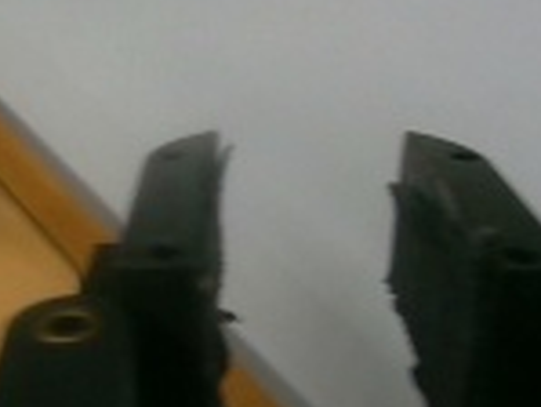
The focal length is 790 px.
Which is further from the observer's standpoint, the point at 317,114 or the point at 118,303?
the point at 317,114

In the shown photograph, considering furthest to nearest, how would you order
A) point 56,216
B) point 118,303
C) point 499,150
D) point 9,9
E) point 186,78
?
point 9,9 > point 186,78 > point 499,150 > point 56,216 > point 118,303

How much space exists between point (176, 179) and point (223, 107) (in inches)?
4.06

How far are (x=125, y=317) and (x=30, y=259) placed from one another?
0.083 metres

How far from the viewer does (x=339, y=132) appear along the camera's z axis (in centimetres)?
18.7

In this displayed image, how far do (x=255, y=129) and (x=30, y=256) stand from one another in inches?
2.51

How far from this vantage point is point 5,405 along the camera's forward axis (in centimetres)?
6.3

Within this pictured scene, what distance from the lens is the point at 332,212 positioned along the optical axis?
0.175 metres

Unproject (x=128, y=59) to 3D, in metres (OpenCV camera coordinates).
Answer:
(-0.038, -0.038, 0.207)

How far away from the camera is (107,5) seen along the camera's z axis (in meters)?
0.219

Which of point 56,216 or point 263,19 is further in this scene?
point 263,19

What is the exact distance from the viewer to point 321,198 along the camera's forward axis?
0.583 feet

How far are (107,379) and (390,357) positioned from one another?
0.323 feet

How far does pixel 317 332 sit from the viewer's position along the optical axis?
161 mm

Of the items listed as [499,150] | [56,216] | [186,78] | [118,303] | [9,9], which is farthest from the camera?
[9,9]

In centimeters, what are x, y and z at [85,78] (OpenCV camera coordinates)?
(-4.9, -3.3, 20.4)

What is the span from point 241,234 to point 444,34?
7.5 cm

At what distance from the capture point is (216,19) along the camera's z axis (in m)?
0.211

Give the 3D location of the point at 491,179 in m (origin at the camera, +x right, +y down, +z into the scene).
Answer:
(0.025, -0.003, 0.091)

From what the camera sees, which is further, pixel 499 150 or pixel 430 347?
pixel 499 150

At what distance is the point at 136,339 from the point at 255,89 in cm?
12.6

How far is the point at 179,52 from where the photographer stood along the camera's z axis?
206 mm

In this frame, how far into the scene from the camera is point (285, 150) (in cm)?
18.5
